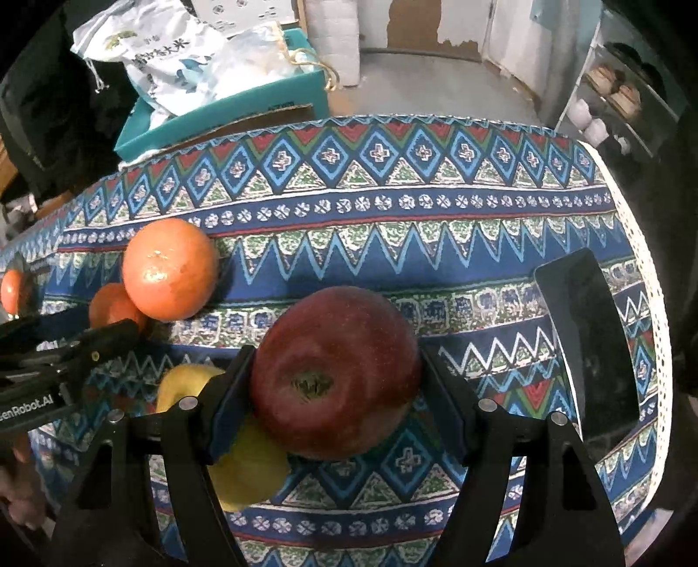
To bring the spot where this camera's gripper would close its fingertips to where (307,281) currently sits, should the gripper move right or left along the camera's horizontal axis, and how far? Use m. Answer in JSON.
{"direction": "left", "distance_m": 0.020}

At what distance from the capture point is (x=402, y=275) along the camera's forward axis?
16.6 cm

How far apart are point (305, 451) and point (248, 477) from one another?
31 millimetres

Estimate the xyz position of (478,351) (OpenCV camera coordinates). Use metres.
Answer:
(0.085, 0.042, 0.144)

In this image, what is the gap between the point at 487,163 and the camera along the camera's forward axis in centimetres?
17.7

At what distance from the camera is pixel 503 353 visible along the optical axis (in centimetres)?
14.1

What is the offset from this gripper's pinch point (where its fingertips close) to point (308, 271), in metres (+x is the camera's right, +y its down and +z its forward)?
(-0.019, -0.044, 0.041)

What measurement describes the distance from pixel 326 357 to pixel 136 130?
0.526 meters

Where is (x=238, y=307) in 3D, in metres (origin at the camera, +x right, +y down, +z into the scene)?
(-0.064, 0.016, 0.165)

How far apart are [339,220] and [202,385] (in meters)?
0.130

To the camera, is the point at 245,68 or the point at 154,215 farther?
the point at 245,68

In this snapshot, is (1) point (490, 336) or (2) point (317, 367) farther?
(1) point (490, 336)

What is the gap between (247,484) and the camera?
0.081 metres

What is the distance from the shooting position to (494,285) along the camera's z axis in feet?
0.515

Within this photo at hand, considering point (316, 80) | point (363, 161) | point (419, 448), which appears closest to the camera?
point (419, 448)

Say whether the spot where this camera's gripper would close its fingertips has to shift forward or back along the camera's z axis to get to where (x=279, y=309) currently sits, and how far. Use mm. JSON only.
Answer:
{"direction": "forward", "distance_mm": 34}

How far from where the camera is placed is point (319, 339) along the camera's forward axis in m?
0.084

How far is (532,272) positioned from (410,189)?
0.358 feet

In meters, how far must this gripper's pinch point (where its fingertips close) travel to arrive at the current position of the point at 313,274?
0.060

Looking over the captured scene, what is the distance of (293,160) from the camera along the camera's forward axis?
185mm

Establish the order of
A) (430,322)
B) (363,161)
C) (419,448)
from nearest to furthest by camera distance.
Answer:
(419,448) → (430,322) → (363,161)

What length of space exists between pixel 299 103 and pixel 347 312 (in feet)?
1.183

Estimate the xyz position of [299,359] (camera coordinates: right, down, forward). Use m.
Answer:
(-0.012, 0.025, 0.083)

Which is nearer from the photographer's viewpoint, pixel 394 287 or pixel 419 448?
pixel 419 448

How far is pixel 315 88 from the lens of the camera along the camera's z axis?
307 mm

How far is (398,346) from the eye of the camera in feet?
0.290

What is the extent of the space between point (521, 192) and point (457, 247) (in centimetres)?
8.7
